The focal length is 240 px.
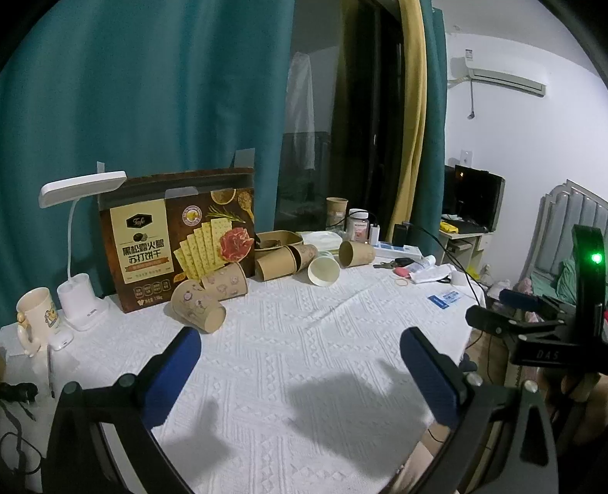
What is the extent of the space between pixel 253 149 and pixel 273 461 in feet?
1.84

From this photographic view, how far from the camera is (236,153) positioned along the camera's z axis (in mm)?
560

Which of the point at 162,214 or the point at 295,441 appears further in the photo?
the point at 162,214

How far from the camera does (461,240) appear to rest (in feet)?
4.53

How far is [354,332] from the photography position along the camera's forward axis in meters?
0.41

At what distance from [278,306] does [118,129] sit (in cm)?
52.4

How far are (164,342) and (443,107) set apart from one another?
1.52m

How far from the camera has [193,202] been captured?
0.42 metres

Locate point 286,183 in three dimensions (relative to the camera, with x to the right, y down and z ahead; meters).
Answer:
(-0.107, -0.396, 1.444)

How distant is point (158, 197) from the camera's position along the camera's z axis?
372 mm

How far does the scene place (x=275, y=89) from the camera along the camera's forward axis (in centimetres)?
49.8

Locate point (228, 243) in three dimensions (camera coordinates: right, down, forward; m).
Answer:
(-0.166, -0.009, 0.504)

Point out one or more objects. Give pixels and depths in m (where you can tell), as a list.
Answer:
- white tablecloth [302,363]: 0.331 m
- printed brown cup [197,311]: 0.354 m
- mug [34,317]
- cracker box [179,239]: 0.423 m
- plain brown cup [275,262]: 0.549 m
- white cup [324,267]: 0.548 m

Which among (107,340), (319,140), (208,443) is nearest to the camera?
(208,443)

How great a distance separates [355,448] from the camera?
197mm

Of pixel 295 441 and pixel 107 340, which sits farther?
pixel 107 340

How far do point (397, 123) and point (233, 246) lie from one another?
109.0cm

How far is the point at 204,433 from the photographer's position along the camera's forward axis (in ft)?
0.65
